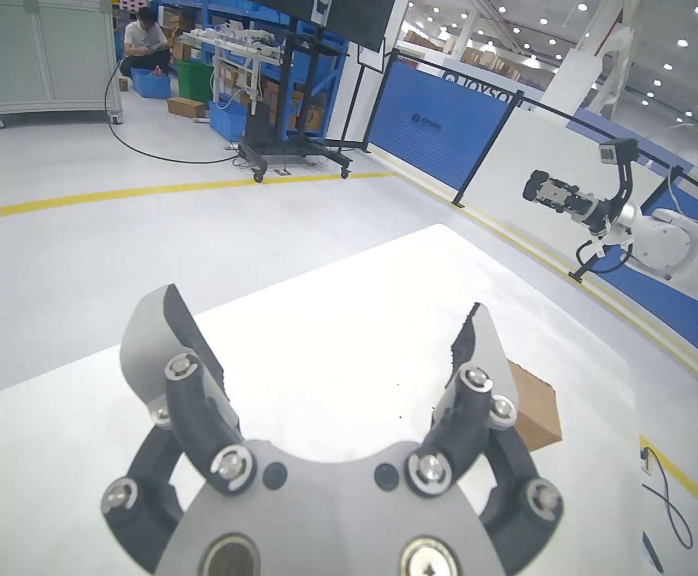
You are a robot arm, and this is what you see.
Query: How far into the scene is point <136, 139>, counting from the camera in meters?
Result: 1.92 metres
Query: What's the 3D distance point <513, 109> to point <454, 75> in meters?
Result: 0.78 metres
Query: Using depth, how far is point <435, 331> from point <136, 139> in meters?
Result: 2.58 metres
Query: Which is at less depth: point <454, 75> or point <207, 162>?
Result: Point <207, 162>
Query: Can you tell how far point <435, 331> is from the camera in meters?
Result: 0.43 metres
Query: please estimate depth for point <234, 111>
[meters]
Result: 2.49 metres
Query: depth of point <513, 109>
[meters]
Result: 2.38 metres
